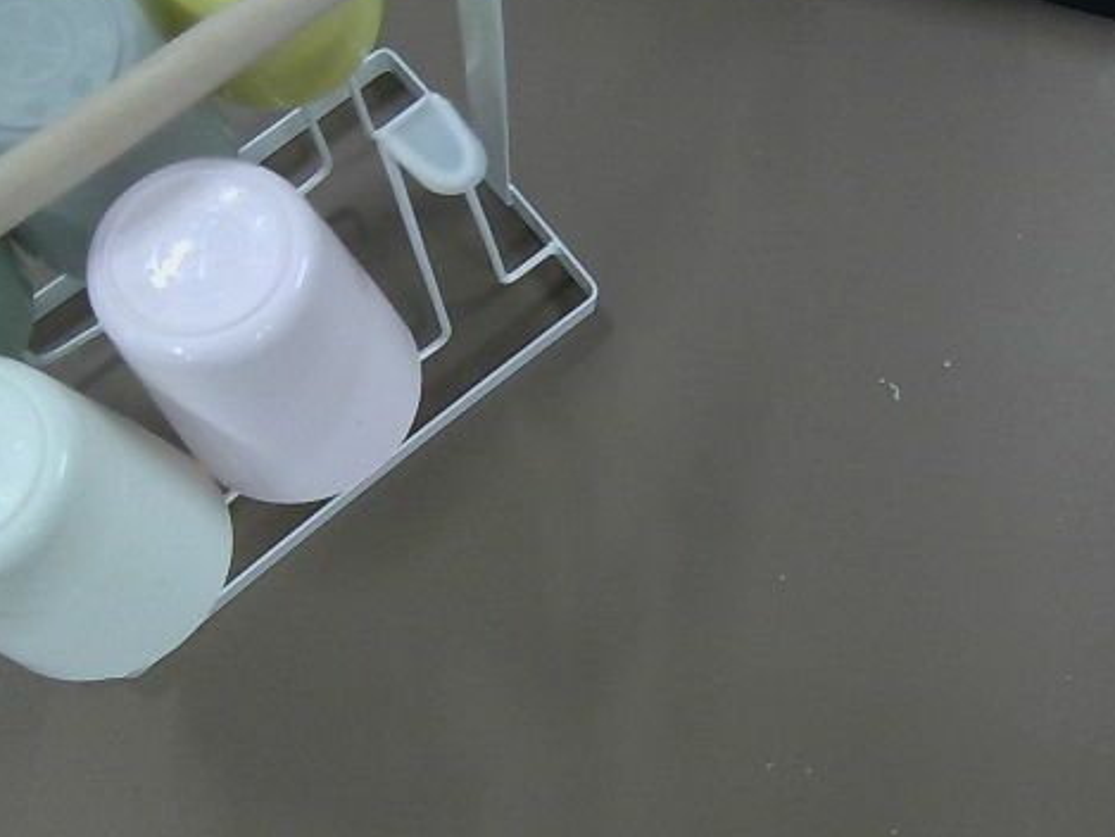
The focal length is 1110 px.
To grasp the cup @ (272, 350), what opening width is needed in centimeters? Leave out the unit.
6.3

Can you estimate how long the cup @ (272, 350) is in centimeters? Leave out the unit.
10.0

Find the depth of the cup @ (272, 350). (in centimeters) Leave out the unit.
27.5

